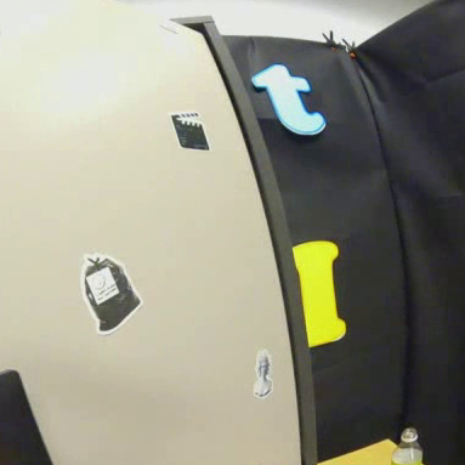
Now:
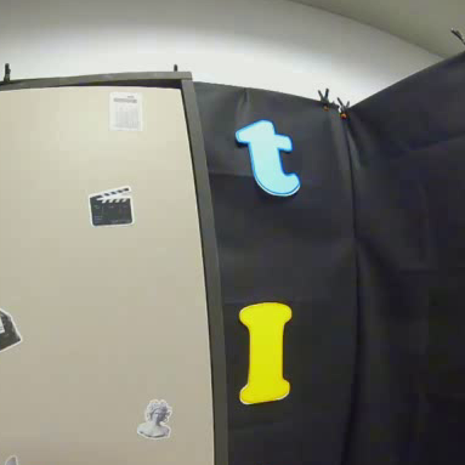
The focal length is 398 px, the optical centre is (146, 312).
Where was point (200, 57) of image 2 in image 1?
[193, 2]
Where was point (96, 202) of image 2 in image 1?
[177, 122]
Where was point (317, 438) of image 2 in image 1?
[375, 380]
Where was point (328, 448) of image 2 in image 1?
[387, 390]
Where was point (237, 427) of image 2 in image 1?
[299, 379]
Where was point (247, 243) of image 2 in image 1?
[281, 184]
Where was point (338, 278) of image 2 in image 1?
[375, 213]
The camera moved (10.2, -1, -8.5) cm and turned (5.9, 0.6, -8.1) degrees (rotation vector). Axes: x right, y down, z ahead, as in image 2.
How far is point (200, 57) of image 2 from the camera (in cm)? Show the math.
Match in image 1: (193, 2)
Lens distortion: too large to triangulate
Depth by eye ≈ 103.8 cm
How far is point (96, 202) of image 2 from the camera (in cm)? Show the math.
Match in image 1: (177, 122)
Lens distortion: too large to triangulate
Depth by eye ≈ 41.3 cm
